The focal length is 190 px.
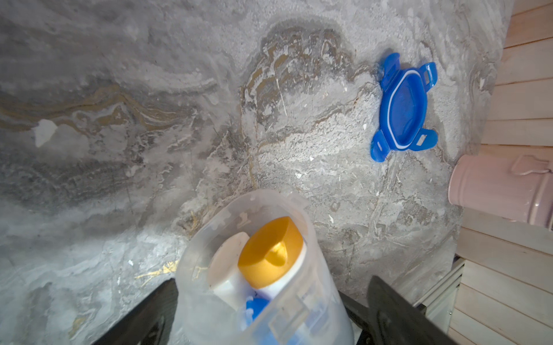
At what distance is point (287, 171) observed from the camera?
166 mm

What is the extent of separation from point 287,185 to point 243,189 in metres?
0.040

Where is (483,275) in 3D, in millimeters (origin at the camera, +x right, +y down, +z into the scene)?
(515, 224, 468)

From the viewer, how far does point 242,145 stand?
0.463 ft

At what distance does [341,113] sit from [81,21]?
181mm

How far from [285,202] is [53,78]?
15.3cm

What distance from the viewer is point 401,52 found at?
0.209 meters

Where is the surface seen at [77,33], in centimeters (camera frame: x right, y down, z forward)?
(-9.1, -6.3, 9.1)

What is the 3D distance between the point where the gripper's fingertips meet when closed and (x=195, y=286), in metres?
0.077

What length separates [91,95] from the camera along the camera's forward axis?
0.097 metres

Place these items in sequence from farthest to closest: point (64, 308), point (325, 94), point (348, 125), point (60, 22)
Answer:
point (348, 125) → point (325, 94) → point (64, 308) → point (60, 22)

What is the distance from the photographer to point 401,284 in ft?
1.086

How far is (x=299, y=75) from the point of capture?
0.153m

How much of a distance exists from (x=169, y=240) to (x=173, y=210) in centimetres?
1.9

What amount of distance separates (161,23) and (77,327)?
0.170 meters

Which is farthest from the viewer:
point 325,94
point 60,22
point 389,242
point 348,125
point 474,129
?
point 474,129

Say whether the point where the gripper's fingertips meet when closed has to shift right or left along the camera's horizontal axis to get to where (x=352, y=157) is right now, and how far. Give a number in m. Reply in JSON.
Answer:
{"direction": "right", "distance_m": 0.085}

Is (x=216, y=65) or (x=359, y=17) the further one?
(x=359, y=17)

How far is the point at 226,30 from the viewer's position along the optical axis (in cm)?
12.1

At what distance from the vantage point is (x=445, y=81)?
267 mm

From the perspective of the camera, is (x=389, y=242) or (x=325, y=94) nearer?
(x=325, y=94)

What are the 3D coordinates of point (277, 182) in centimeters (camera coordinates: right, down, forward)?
(0.5, 0.5, 16.3)

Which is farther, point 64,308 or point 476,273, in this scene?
point 476,273

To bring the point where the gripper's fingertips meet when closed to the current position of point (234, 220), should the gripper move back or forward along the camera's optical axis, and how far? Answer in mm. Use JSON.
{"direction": "forward", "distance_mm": 55}

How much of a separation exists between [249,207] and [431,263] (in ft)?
1.407

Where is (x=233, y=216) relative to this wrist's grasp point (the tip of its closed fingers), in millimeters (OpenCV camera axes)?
(-29, -22, 54)

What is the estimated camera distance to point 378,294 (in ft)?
0.277
